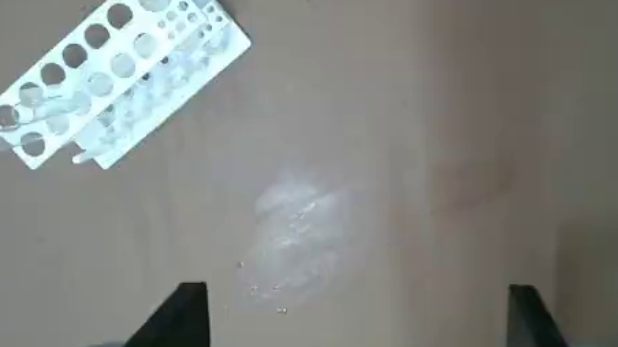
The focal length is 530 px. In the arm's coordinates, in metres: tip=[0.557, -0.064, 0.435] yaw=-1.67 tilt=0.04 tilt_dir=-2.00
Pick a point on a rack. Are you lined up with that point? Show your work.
Rack: pixel (114, 79)
Going straight down, the gripper lands at: (374, 113)
Error right in the image ≈ -0.236 m
Error up in the image ≈ 0.045 m
Image right, in the arm's axes = (cos(yaw), sin(yaw)) = (cos(-1.67), sin(-1.67)) = (-0.099, -0.995)
Image up, in the arm's axes = (-sin(yaw), cos(yaw)) = (0.995, -0.099)
Move = error right × image right + error up × image up = -0.236 × (-0.099, -0.995) + 0.045 × (0.995, -0.099) = (0.068, 0.230) m
New position = tip + move = (0.557, -0.064) + (0.068, 0.230) = (0.625, 0.166) m
Length of the move = √(0.068² + 0.230²) = 0.240 m
Lined up (within 0.02 m)? 0.240 ≥ 0.02, so no
